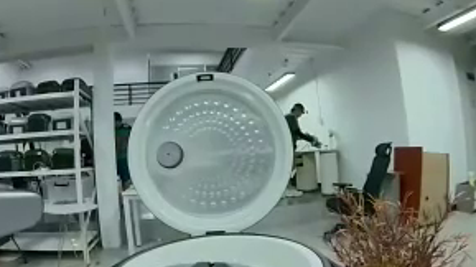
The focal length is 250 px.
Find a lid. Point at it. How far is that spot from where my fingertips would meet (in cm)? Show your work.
Where the fingertips would meet: at (199, 260), depth ~ 10.7 cm
Lid: at (208, 152), depth ~ 40.6 cm
Ahead = object depth - fingertip depth = 40.6 - 10.7 = 29.9 cm
Right of the fingertips ~ -0.3 cm
Down from the fingertips ~ -3.8 cm
Distance = sqrt(ahead**2 + right**2 + down**2) = sqrt(29.9**2 + (-0.3)**2 + (-3.8)**2) = 30.1 cm
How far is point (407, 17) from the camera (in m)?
2.699
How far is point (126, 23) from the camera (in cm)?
270.8
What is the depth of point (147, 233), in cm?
306.2
